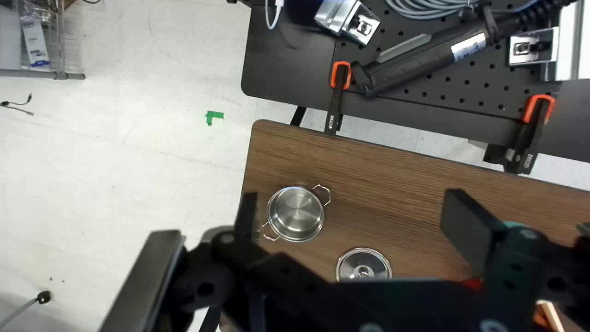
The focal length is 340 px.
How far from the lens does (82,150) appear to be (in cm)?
164.0

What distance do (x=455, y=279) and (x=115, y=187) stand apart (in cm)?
156.9

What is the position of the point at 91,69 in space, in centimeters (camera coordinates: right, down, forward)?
(-93.6, -44.5, 154.2)

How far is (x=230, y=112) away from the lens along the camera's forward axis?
4.713 feet

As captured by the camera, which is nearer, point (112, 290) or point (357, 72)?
point (357, 72)

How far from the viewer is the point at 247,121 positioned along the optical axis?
1.426 meters

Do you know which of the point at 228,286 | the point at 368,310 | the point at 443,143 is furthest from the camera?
the point at 443,143

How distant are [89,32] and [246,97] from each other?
779 mm

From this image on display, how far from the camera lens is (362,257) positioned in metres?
0.609

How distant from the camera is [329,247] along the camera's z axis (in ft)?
2.041

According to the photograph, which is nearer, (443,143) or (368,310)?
(368,310)

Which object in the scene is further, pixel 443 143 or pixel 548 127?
pixel 443 143

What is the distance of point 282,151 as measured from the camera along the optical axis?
1.981 feet

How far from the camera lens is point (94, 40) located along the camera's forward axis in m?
1.509

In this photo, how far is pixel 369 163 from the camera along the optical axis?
0.573 meters

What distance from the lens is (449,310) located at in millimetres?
84

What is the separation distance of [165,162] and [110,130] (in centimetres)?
31.1

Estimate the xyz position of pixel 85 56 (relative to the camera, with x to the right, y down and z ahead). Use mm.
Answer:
(-956, -501, 1533)

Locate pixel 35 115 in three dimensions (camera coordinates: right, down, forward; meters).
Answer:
(-1.278, -0.254, 1.656)

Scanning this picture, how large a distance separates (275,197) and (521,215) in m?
0.402

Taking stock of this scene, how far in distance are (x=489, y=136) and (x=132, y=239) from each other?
166.0 cm

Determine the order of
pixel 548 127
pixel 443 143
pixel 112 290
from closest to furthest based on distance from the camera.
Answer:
pixel 548 127 → pixel 443 143 → pixel 112 290

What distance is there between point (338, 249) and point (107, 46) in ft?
4.742
